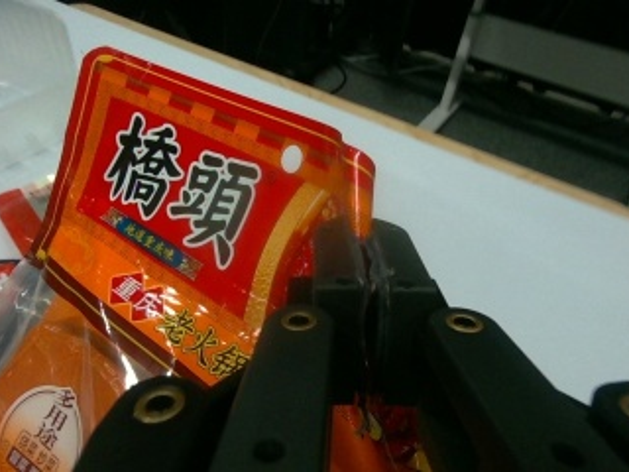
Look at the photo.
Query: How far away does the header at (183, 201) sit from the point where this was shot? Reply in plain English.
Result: The header at (183, 201) sits about 12.5 cm away.
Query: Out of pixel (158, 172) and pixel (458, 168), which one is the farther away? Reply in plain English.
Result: That would be pixel (458, 168).
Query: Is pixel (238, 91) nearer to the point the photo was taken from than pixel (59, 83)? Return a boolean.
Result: false
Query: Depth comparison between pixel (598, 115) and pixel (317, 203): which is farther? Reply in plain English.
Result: Pixel (598, 115) is the more distant one.
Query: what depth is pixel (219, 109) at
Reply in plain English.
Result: Roughly 12.2 cm.
